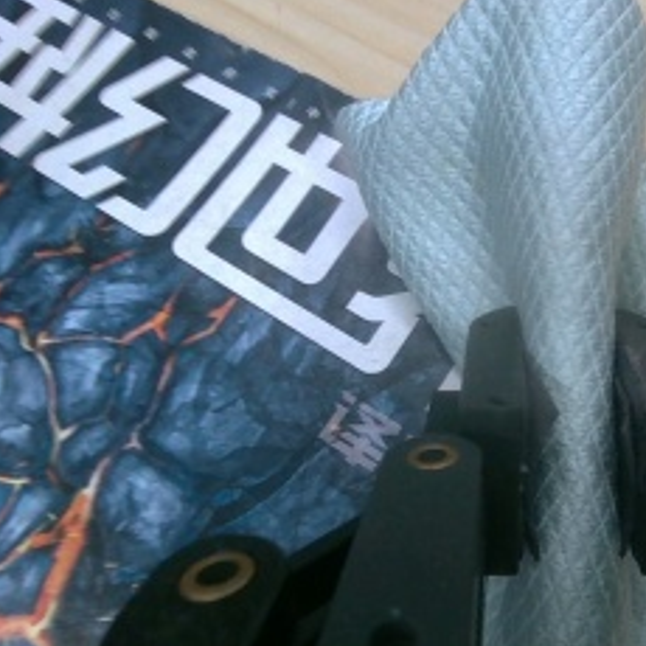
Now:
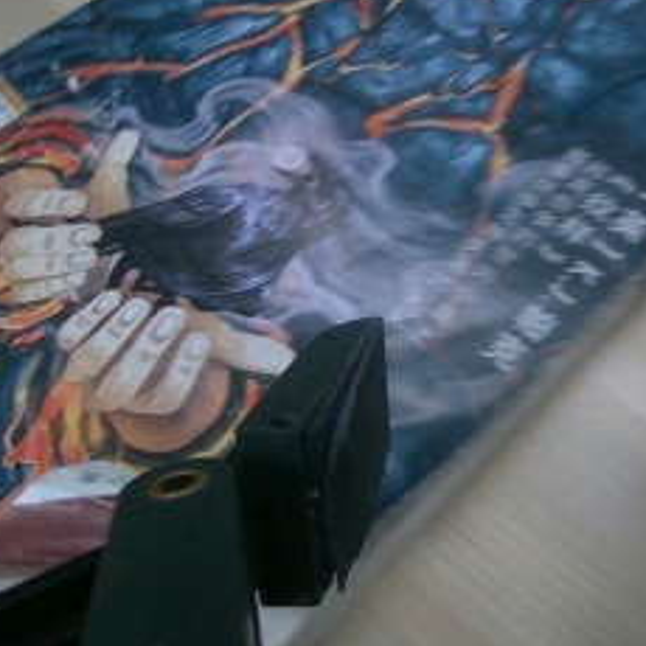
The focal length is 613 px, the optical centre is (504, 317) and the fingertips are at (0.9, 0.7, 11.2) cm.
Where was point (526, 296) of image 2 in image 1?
out of view
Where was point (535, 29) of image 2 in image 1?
[113, 413]
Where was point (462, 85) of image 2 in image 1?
out of view
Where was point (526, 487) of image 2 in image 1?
out of view
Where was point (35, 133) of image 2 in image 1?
out of view
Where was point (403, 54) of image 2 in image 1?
out of view
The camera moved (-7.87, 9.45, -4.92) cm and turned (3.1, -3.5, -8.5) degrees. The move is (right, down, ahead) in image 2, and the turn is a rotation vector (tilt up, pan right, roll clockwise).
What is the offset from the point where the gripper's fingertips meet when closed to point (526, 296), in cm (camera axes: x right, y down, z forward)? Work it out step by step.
Same point in image 1: out of view, so can't triangulate
Estimated depth ≈ 13.4 cm
Right of the camera = (x - centre x) * depth / focal length = (526 - 504) * 13.4 / 613 = 0.5 cm
Down from the camera = (y - centre y) * depth / focal length = (296 - 317) * 13.4 / 613 = -0.5 cm
From the fingertips = (right, down, depth) - fingertips = (0.5, -0.5, 13.4) - (0.9, 0.7, 11.2) = (-0.4, -1.2, 2.2) cm
Would closing now pinch that exact spot? no
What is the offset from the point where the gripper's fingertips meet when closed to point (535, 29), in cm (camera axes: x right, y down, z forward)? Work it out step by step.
Same point in image 1: (113, 413)
Lens distortion: small
Corrected for the turn = (113, 413) rotated by (-3.1, 3.5, 8.5) degrees = (149, 388)
Shift in x = 149 - 535 = -386 px
Pixels from centre = 149 - 504 = -355 px
Depth = (focal length * move right - pixels from centre * move ahead) / shift = (613 * (-7.87) - (-355) * (-4.92)) / (-386) = (-4824.31 - 1746.6) / (-386) = -6570.91 / (-386) = 17.0 cm
Right of the camera = (x - centre x) * depth / focal length = (535 - 504) * 17.0 / 613 = 0.9 cm
Down from the camera = (y - centre y) * depth / focal length = (29 - 317) * 17.0 / 613 = -8.0 cm
From the fingertips = (right, down, depth) - fingertips = (0.9, -8.0, 17.0) - (0.9, 0.7, 11.2) = (0.0, -8.7, 5.8) cm
Would closing now pinch that exact spot? no
